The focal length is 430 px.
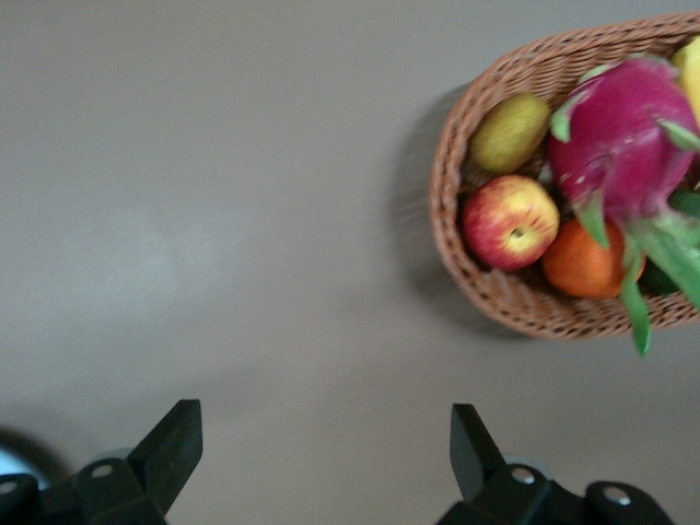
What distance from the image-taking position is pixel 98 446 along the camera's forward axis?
406 mm

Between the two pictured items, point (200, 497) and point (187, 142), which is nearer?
point (187, 142)

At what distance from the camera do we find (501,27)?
383mm

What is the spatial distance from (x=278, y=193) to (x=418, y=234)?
0.445 ft

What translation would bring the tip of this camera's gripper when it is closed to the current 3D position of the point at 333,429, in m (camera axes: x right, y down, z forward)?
(-0.010, 0.096, 0.249)

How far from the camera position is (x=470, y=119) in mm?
326

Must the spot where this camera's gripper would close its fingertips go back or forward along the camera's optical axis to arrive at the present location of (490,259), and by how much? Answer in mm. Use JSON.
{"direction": "forward", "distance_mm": 172}

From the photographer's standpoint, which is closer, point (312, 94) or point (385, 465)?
point (312, 94)

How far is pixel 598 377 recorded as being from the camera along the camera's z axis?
0.418m

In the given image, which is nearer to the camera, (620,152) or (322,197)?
(620,152)

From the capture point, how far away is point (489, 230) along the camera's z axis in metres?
0.321

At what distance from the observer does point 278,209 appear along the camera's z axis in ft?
1.285

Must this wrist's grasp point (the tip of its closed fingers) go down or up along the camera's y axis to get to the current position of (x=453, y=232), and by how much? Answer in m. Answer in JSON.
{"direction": "up", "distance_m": 0.090}

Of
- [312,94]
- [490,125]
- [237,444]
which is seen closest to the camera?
[490,125]

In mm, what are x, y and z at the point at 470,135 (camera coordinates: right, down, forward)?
(96, -108, 344)

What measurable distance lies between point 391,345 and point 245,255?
162 millimetres

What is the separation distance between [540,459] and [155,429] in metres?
0.414

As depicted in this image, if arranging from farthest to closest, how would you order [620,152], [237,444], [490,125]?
[237,444] → [490,125] → [620,152]

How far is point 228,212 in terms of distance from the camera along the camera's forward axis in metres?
0.390

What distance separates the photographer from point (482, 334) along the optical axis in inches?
16.14

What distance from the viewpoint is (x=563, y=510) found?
10.0 centimetres

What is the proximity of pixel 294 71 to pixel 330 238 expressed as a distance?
0.505 ft

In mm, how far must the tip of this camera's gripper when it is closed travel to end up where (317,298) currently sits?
240

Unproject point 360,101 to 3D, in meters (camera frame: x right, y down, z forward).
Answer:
(0.006, -0.151, 0.385)

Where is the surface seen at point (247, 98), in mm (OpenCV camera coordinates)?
(-95, -152, 381)

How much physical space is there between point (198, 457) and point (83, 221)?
323mm

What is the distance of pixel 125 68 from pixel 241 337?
264 millimetres
